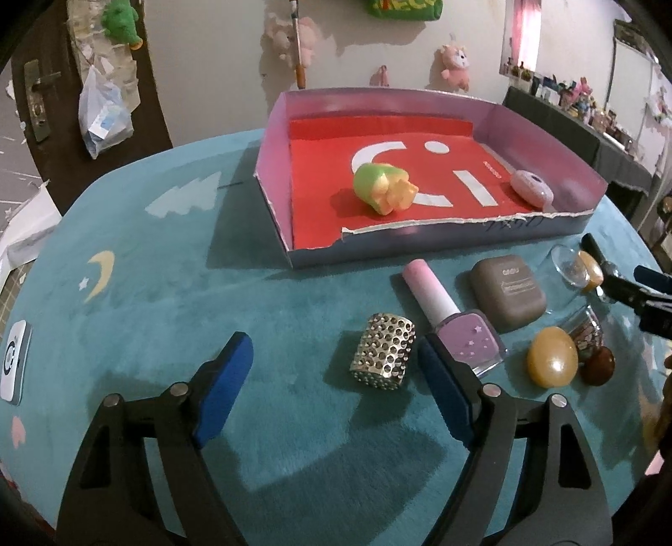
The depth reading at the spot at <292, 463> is 9.2 cm.
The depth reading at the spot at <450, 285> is 15.3 cm.
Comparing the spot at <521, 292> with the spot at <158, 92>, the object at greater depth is the spot at <158, 92>.
